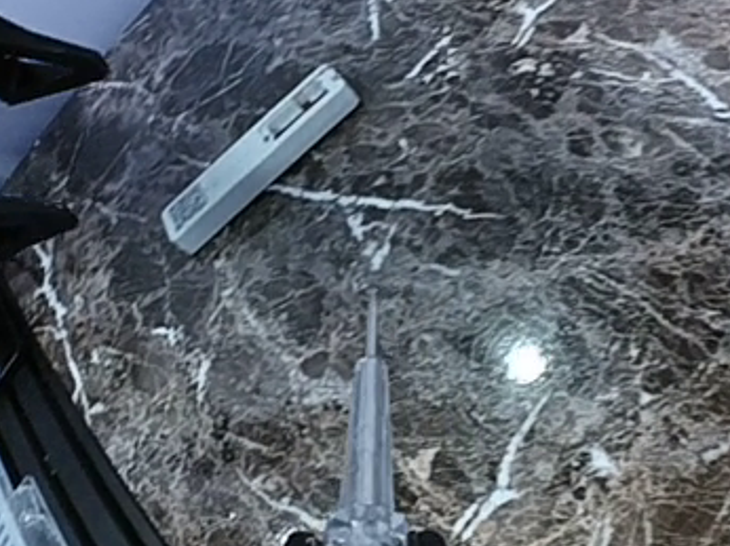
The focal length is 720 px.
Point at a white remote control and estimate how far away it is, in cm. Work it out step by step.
Location: (260, 159)
Endpoints: (170, 238), (345, 80)
Size in the image = sqrt((345 - 170)**2 + (238 - 80)**2) = 236 px
Actual size ~ 15.1 cm
Distance from the camera = focal length * actual size / size in the image = 720 * 15.1 / 236 = 46.1 cm
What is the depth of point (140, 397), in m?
0.418
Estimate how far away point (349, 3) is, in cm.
53.0
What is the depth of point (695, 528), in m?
0.228
